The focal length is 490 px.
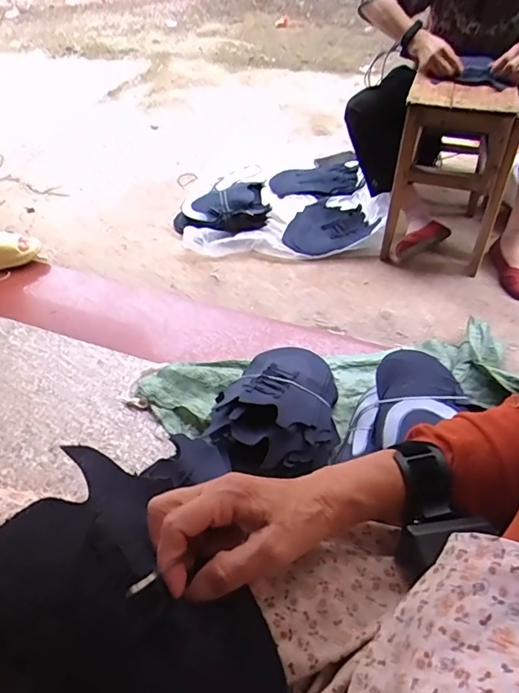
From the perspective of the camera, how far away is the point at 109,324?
1.22 meters

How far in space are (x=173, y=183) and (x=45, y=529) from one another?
184.6 cm

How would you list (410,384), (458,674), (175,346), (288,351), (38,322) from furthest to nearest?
(38,322)
(175,346)
(288,351)
(410,384)
(458,674)

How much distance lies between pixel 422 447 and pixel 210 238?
118.1 centimetres

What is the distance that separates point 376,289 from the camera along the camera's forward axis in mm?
1315

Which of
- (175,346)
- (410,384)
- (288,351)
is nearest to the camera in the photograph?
(410,384)

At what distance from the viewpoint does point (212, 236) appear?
4.758ft

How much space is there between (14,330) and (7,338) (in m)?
0.03

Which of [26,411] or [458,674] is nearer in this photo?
[458,674]

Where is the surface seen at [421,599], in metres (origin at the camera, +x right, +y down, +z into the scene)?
(0.091, 0.143, 0.274)

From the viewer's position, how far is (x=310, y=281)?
1343mm

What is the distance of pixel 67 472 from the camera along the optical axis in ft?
3.12

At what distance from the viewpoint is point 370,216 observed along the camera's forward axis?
1.52m

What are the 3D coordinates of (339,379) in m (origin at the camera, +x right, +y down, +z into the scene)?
(0.172, 0.072, 1.052)

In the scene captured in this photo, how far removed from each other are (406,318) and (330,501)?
0.97 m

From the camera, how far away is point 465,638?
9.19 inches

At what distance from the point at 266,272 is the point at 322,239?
207mm

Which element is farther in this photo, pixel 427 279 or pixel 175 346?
pixel 427 279

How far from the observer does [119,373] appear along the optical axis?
3.639 feet

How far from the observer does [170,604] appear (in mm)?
314

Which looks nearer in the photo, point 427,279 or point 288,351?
point 288,351

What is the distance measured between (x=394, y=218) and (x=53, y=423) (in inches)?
41.81

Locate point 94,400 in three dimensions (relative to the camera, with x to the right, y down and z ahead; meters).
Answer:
(-0.359, 0.118, 1.062)
